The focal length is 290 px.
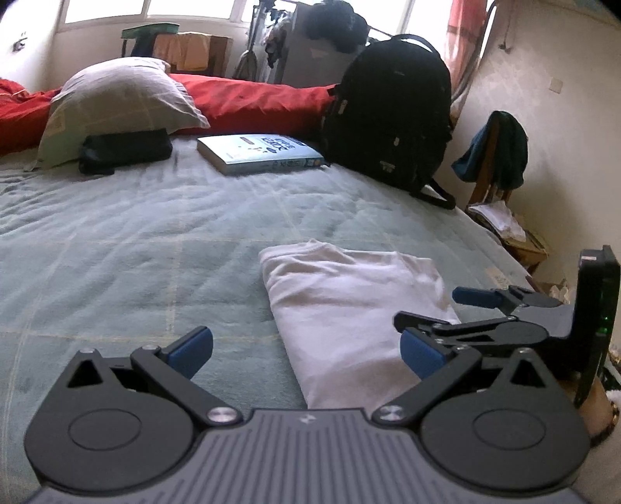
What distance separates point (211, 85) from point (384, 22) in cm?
243.1

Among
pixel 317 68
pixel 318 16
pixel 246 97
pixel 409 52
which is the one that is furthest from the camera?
pixel 317 68

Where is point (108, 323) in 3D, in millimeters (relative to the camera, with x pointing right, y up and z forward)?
(-187, -58, 220)

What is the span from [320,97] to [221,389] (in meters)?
0.922

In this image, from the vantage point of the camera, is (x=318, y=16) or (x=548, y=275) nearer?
(x=548, y=275)

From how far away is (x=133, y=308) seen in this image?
9.54 inches

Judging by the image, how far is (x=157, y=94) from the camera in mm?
546

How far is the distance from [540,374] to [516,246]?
4.058 ft

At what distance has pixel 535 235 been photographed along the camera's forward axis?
47.15 inches

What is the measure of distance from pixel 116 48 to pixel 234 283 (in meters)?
2.383

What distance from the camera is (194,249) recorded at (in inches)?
13.12

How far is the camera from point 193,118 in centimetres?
59.3

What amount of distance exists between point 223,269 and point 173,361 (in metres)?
0.232

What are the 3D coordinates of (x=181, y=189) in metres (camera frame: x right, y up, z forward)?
(-0.218, 0.124, 0.452)

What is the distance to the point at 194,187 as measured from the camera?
465 mm

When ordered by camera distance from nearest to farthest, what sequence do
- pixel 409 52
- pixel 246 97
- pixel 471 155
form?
pixel 409 52 → pixel 246 97 → pixel 471 155

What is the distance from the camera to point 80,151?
18.02 inches

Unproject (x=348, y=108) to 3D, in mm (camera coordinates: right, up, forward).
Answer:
(108, 413, 699)

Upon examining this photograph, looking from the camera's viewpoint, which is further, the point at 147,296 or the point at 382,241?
the point at 382,241

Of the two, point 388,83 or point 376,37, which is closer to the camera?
point 388,83

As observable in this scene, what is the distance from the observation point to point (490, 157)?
1079 mm

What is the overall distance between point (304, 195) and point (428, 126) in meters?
0.436

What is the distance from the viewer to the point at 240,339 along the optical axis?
9.97 inches
